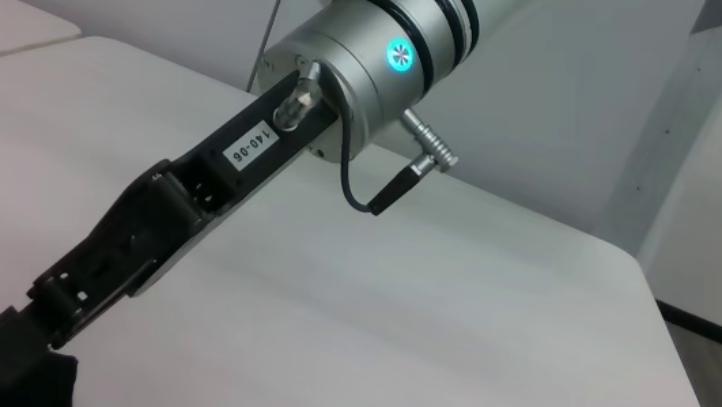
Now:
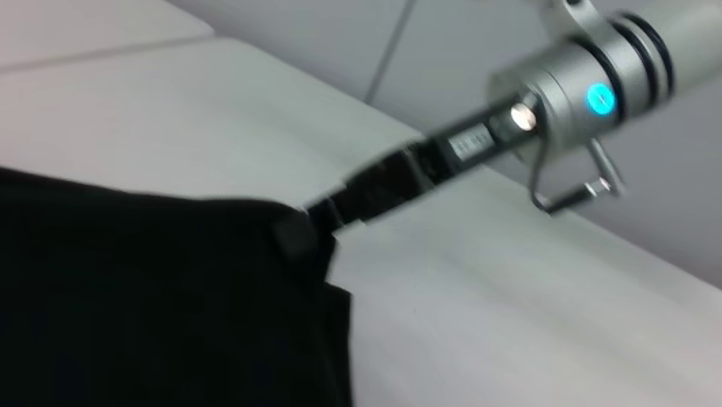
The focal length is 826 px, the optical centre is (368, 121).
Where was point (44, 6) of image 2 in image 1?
out of view
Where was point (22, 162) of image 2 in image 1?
out of view
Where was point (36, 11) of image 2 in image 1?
out of view
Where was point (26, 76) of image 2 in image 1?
out of view
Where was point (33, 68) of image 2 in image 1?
out of view
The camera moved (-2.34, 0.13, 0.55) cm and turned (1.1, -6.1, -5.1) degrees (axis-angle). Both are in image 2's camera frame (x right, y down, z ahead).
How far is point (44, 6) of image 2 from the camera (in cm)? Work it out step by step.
In image 1: out of view, so can't triangulate
Estimated depth: about 69.4 cm
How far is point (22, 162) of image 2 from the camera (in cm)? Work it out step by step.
In image 1: out of view, so can't triangulate
Estimated depth: about 44.9 cm
